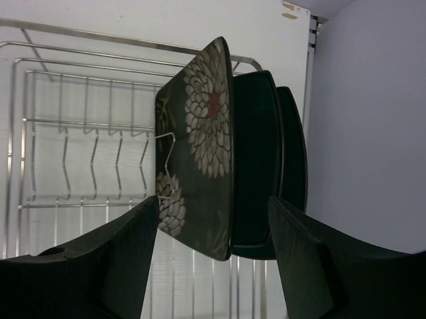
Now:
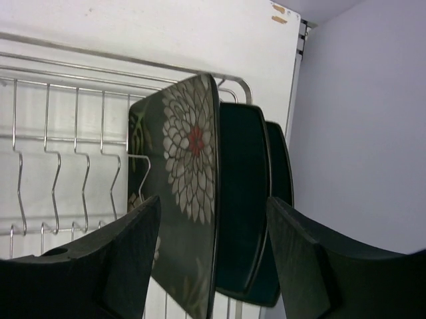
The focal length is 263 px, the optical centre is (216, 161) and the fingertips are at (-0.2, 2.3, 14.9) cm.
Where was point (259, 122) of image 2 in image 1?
[269, 84]
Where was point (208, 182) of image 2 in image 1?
[226, 137]
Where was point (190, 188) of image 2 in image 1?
[210, 149]
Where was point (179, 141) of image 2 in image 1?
[199, 113]
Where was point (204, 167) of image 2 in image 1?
[222, 125]
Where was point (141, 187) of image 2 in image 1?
[167, 162]
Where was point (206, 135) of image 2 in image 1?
[222, 96]
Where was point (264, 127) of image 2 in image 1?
[274, 88]
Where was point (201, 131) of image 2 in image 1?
[218, 95]
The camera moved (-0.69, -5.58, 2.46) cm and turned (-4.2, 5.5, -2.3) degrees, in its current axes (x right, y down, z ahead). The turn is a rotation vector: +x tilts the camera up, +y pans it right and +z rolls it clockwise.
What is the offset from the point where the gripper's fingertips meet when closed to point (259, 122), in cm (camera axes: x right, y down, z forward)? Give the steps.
Match in image 1: (269, 84)
Lens distortion: small
Without the rotation = (269, 84) rotated by (4.2, -5.5, 2.3) degrees = (248, 66)
Disparity in y = 66 - 122 = -56 px
Pixels from centre = 66 - 161 = -95 px
Depth = (focal length · move down - pixels from centre · move ahead) / disparity = (263 · (-5.58) - (-95) · 2.46) / (-56) = (-1467.54 - (-233.7)) / (-56) = -1233.84 / (-56) = 22.0 cm
Right of the camera = (x - centre x) · depth / focal length = (259 - 216) · 22.0 / 263 = 3.6 cm
Down from the camera = (y - centre y) · depth / focal length = (122 - 161) · 22.0 / 263 = -3.3 cm
From the fingertips = (right, down, depth) - fingertips = (3.6, -3.3, 22.0) - (-0.2, 2.3, 14.9) = (3.8, -5.6, 7.1) cm
Is that point where the fingertips would close? no
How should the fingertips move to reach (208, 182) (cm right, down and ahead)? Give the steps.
Match in image 1: (226, 137)
Lens distortion: small
Without the rotation = (226, 137) rotated by (4.2, -5.5, 2.3) degrees = (202, 117)
Disparity in y = 117 - 182 = -65 px
Pixels from centre = 117 - 161 = -44 px
Depth = (focal length · move down - pixels from centre · move ahead) / disparity = (263 · (-5.58) - (-44) · 2.46) / (-65) = (-1467.54 - (-108.24)) / (-65) = -1359.3 / (-65) = 20.9 cm
Right of the camera = (x - centre x) · depth / focal length = (208 - 216) · 20.9 / 263 = -0.6 cm
Down from the camera = (y - centre y) · depth / focal length = (182 - 161) · 20.9 / 263 = 1.7 cm
From the fingertips = (right, down, depth) - fingertips = (-0.6, 1.7, 20.9) - (-0.2, 2.3, 14.9) = (-0.4, -0.6, 6.0) cm
Is that point where the fingertips would close? no
